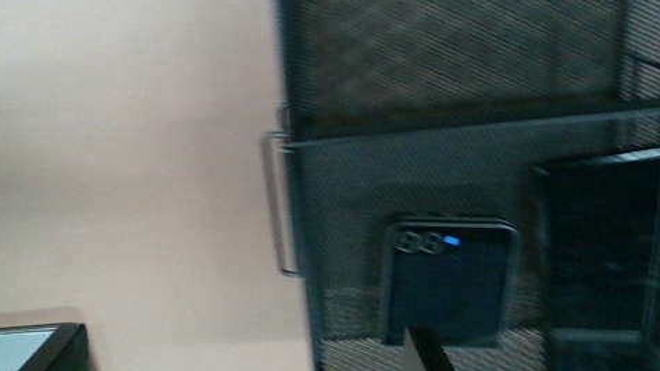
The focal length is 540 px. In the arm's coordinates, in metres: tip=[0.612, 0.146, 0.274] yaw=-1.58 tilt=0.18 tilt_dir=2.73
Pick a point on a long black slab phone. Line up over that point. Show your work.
Long black slab phone: at (607, 268)
Spot straight below the gripper: (282, 184)
Error right in the image ≈ 0.183 m
Error up in the image ≈ -0.049 m
Image right, in the arm's axes = (cos(yaw), sin(yaw)) = (cos(-1.58), sin(-1.58)) = (-0.009, -1.000)
Image up, in the arm's axes = (-sin(yaw), cos(yaw)) = (1.000, -0.009)
Move = error right × image right + error up × image up = 0.183 × (-0.009, -1.000) + (-0.049) × (1.000, -0.009) = (-0.051, -0.183) m
New position = tip + move = (0.612, 0.146) + (-0.051, -0.183) = (0.561, -0.037) m
Distance to move = √((-0.051)² + (-0.183)²) = 0.190 m
Lined up before moving (within 0.02 m)? 0.190 ≥ 0.02, so no
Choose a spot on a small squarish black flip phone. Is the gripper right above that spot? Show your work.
Small squarish black flip phone: at (446, 278)
Spot straight below the gripper: (282, 184)
Error right in the image ≈ 0.094 m
Error up in the image ≈ -0.056 m
Image right, in the arm's axes = (cos(yaw), sin(yaw)) = (cos(-1.58), sin(-1.58)) = (-0.009, -1.000)
Image up, in the arm's axes = (-sin(yaw), cos(yaw)) = (1.000, -0.009)
Move = error right × image right + error up × image up = 0.094 × (-0.009, -1.000) + (-0.056) × (1.000, -0.009) = (-0.057, -0.093) m
New position = tip + move = (0.612, 0.146) + (-0.057, -0.093) = (0.555, 0.053) m
Distance to move = √((-0.057)² + (-0.093)²) = 0.109 m
Lined up (within 0.02 m)? 0.109 ≥ 0.02, so no
